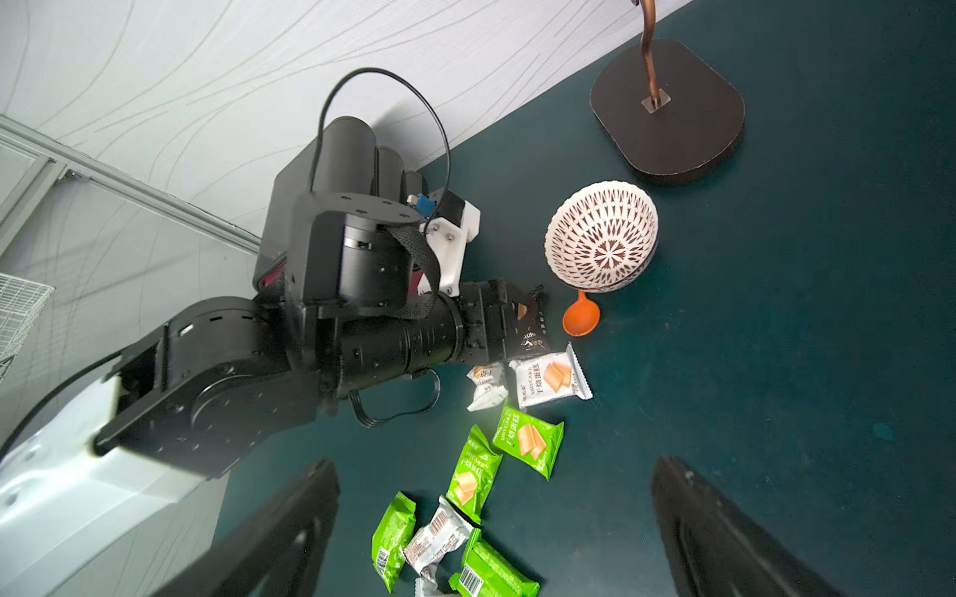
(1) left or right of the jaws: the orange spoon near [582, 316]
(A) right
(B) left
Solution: (A)
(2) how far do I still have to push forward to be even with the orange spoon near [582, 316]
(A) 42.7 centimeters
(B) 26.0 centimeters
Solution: (B)
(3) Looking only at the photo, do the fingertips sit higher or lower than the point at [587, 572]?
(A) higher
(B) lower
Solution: (A)
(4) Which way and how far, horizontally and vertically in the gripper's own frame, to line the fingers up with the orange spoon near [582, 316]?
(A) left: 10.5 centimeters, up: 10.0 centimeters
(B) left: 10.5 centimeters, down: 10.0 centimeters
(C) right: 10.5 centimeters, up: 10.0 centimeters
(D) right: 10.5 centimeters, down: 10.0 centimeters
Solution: (D)
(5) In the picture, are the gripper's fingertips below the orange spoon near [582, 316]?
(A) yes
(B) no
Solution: (A)
